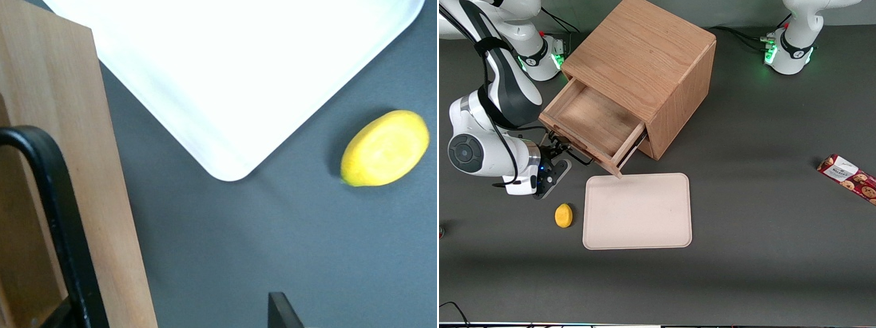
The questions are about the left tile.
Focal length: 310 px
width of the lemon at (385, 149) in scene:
6 cm
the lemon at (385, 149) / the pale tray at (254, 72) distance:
15 cm
